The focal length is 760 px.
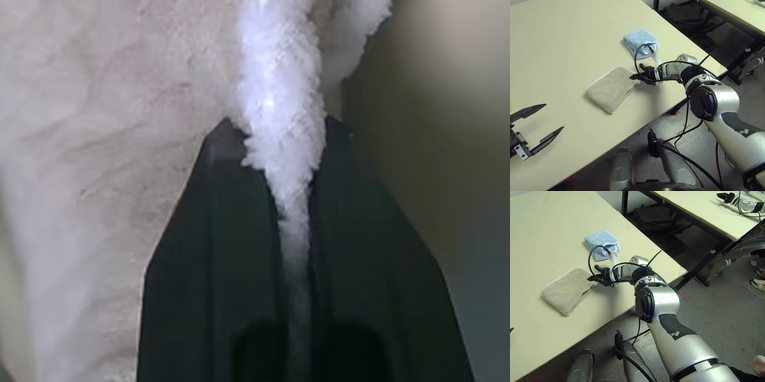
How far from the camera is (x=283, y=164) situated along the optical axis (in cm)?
10.0

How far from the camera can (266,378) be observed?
0.272 feet

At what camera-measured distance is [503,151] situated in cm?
14.8

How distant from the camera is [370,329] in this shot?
8.3 centimetres

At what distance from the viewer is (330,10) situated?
0.120 metres

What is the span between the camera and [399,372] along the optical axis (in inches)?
3.10

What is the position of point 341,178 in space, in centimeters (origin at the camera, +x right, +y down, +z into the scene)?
(1.1, -0.2, 10.1)

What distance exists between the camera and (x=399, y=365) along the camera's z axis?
79 mm

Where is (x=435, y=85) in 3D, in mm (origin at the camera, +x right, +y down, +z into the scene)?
(38, -22, 159)

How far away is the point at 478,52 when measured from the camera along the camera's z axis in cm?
14.8

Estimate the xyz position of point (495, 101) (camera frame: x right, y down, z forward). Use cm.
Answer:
(4.6, -1.7, 14.7)

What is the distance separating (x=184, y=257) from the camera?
91mm
